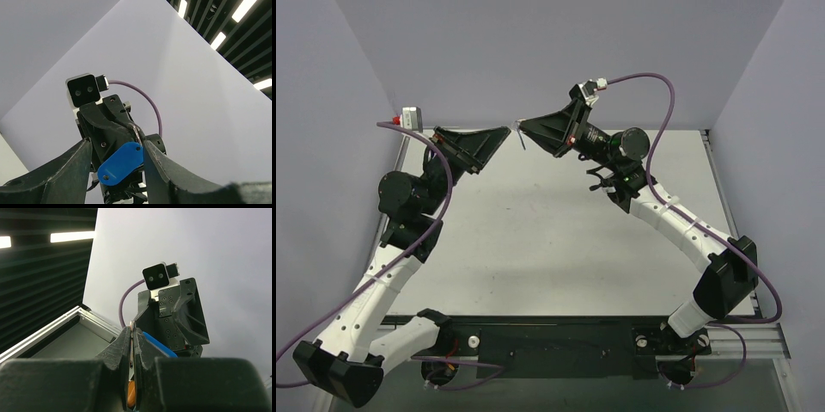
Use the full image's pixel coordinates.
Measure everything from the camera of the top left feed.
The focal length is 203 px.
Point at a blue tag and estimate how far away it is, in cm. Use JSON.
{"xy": [120, 163], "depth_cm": 16.1}
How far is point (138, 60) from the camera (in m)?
0.875
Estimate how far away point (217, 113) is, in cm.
81.0
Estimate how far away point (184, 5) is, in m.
3.002
